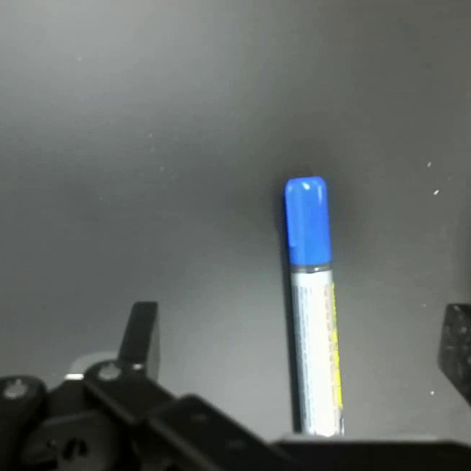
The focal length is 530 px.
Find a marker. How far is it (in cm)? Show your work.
Location: (305, 189)
Edges: (294, 308), (334, 305)
Size in the image = √((334 − 294)² + (308 − 305)²) = 40 px
Actual size ≈ 1.8 cm
Depth = focal length × actual size ÷ size in the image = 530 × 1.8 ÷ 40 = 23.9 cm
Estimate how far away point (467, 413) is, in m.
0.259
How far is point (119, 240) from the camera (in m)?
0.228
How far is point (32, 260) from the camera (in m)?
0.225
